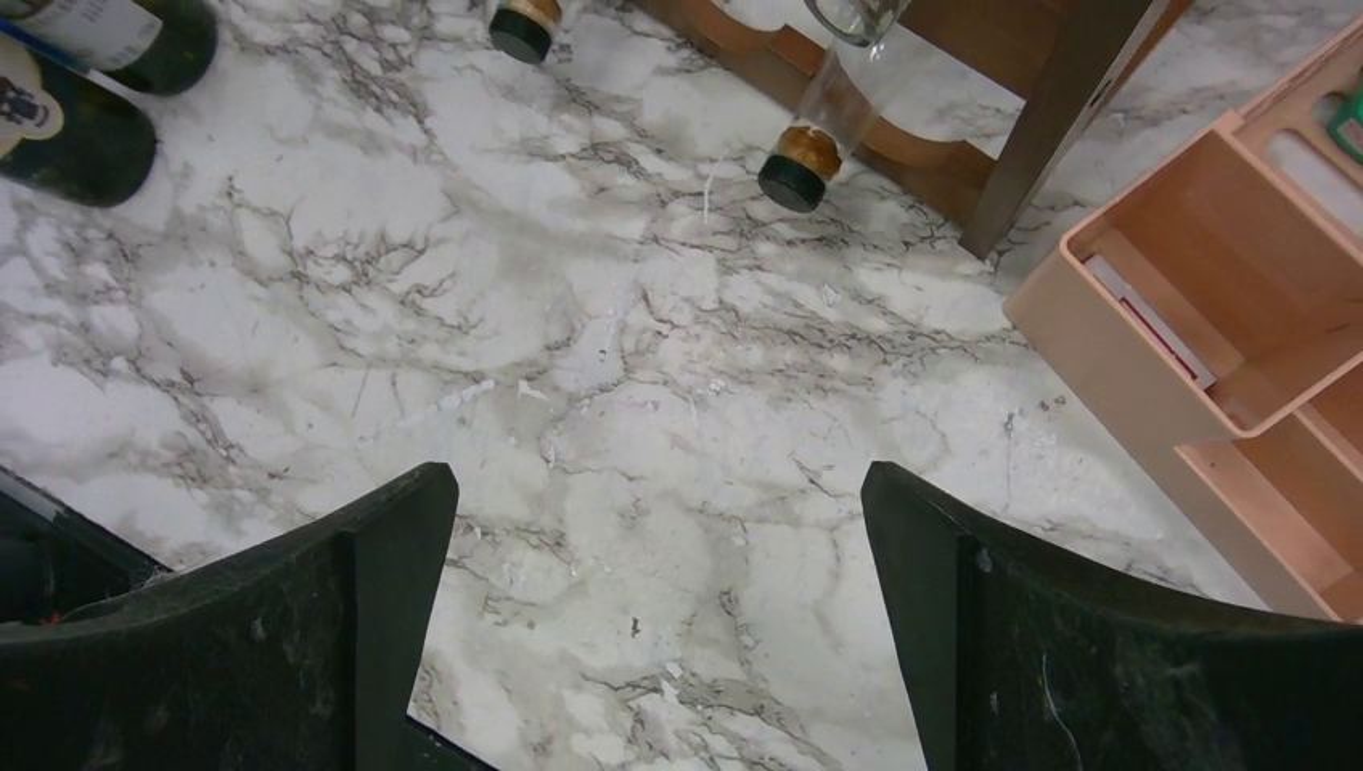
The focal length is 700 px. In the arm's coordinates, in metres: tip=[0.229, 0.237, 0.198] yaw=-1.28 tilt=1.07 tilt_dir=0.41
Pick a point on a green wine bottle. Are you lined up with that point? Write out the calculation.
Green wine bottle: at (77, 137)
Going straight down, the gripper lands at: (761, 498)
Offset right in the picture ~ -0.374 m
Offset up in the picture ~ 0.208 m
Picture right, in the arm's axes = (cos(yaw), sin(yaw)) = (cos(-1.28), sin(-1.28)) = (0.287, -0.958)
Picture up, in the arm's axes = (-sin(yaw), cos(yaw)) = (0.958, 0.287)
Move = offset right * picture right + offset up * picture up = -0.374 * (0.287, -0.958) + 0.208 * (0.958, 0.287) = (0.092, 0.418) m
Target = tip + move = (0.229, 0.237) + (0.092, 0.418) = (0.321, 0.655) m
Distance to move = sqrt(0.092**2 + 0.418**2) = 0.428 m
Lined up (within 0.02 m)? 0.428 >= 0.02, so no
